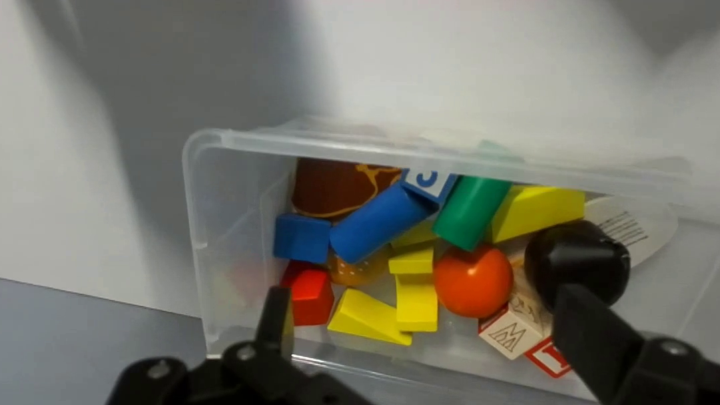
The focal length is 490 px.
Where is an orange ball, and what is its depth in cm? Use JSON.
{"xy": [473, 274], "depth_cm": 30.8}
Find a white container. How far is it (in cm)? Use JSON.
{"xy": [689, 300], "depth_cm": 33.0}
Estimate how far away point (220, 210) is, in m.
0.27
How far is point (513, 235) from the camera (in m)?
0.31
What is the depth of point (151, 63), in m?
0.34
